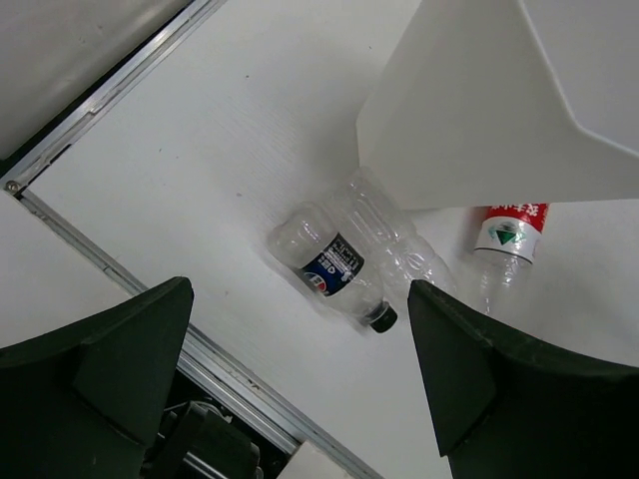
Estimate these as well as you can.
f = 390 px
Query: to avoid bumping into the blue label, should the gripper go left or right?
Result: Left
Query: Toward the blue label at 337,263, how far does the bottle at 307,243 need to go in each camera direction: left/right, up/down, forward/back?
Result: Right 3.0 centimeters, then down 1.9 centimeters, then forward 0.3 centimeters
